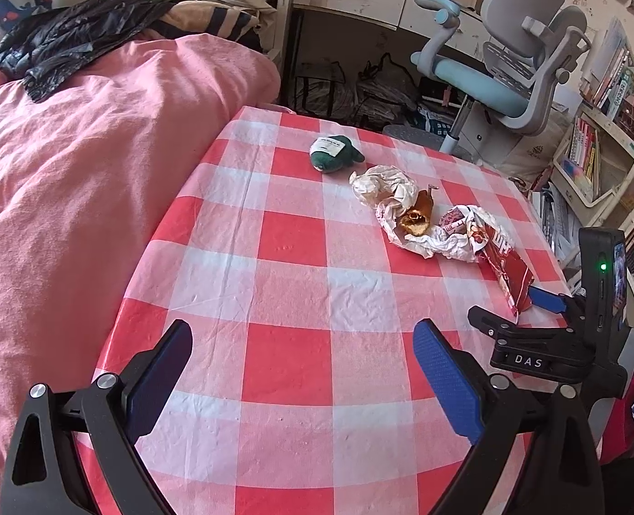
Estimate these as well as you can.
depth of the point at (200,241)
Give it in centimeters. Estimated at 20.8 cm.
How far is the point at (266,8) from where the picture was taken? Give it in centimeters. 62.4 cm or so.
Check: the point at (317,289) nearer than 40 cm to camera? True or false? true
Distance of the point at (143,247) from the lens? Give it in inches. About 7.6 in.
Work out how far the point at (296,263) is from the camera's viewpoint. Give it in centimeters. Estimated at 21.9 cm.
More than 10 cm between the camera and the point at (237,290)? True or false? true
